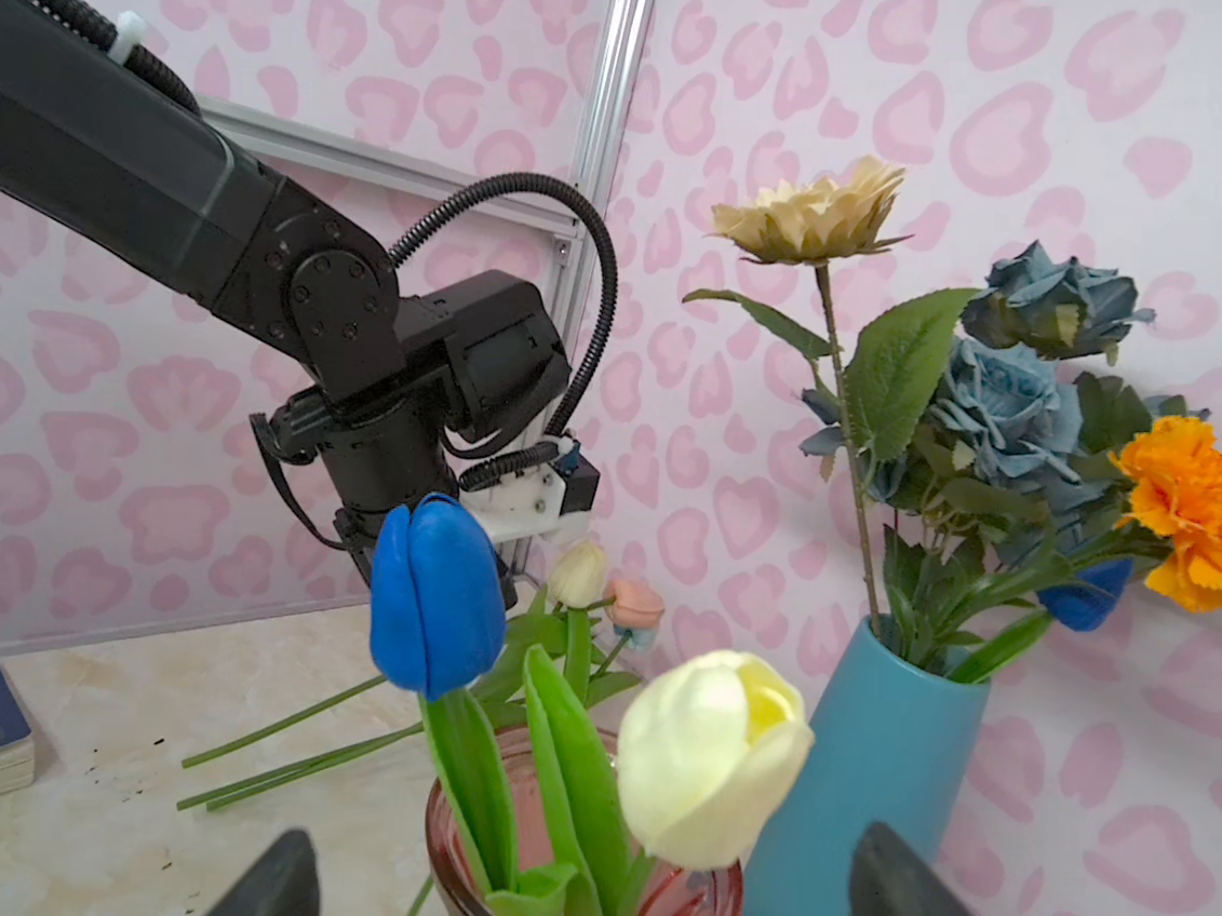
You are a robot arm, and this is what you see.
Cutting a strip off one side of this photo to lose the cream-white tulip at [712, 740] but keep the blue tulip at [439, 619], which side should I cut, right or left?
Right
If this shot were printed on clear film and looked at from the front, would the cream-white tulip at [712, 740] appear on the right or left of the blue tulip at [439, 619]?
Right
Which of the image's two halves, left or right, should you print if you want the blue vase at [893, 723] out of the print?
Left
